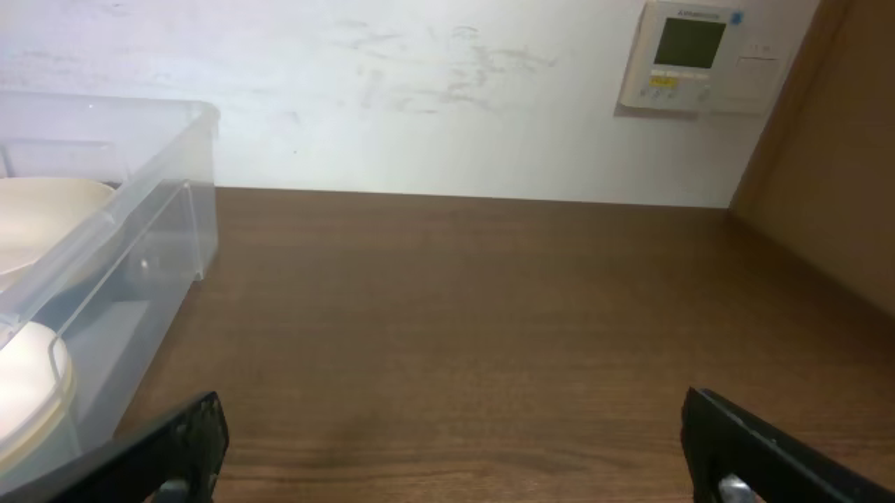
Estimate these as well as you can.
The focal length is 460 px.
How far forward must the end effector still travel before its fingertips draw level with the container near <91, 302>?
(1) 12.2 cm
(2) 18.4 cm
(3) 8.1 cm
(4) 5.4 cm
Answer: (1)
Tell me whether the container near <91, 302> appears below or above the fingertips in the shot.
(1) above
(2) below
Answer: (1)
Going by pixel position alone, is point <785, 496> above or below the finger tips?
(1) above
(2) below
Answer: (2)
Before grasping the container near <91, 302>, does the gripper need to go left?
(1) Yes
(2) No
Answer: (1)
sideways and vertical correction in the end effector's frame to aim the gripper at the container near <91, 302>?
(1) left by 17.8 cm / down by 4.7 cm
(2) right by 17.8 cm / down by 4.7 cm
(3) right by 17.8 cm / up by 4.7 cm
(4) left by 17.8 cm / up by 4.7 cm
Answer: (1)
